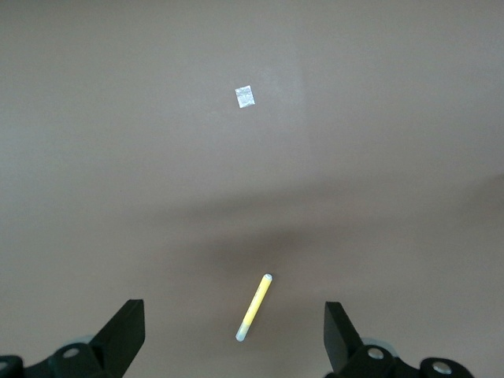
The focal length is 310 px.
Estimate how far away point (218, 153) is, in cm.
48.7
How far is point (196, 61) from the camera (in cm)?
46.3
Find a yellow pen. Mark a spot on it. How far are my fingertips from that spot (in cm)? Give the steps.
Where the fingertips would meet: pixel (235, 307), depth ≈ 16.4 cm
Yellow pen: pixel (266, 279), depth ≈ 51.7 cm
Forward = object depth - fingertip depth = 51.7 - 16.4 = 35.3 cm
Right of the fingertips ≈ 3.1 cm
Down from the fingertips ≈ 8.6 cm
Straight-line distance = √(forward² + right² + down²) = √(35.3² + 3.1² + 8.6²) = 36.5 cm
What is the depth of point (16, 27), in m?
0.454
